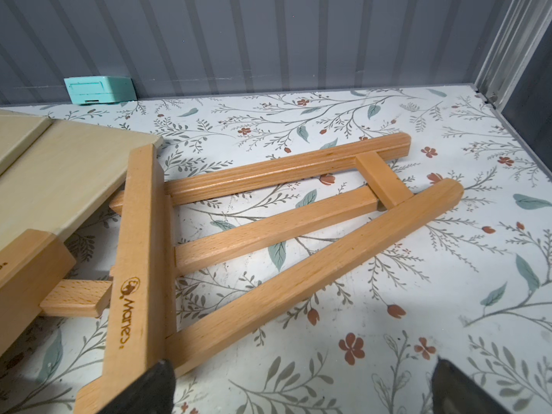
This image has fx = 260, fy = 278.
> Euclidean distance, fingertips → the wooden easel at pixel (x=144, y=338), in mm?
85 mm
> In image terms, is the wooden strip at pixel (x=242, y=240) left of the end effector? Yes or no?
yes
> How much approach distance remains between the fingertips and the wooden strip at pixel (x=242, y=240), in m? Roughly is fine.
0.12 m
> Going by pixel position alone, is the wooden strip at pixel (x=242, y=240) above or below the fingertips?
above
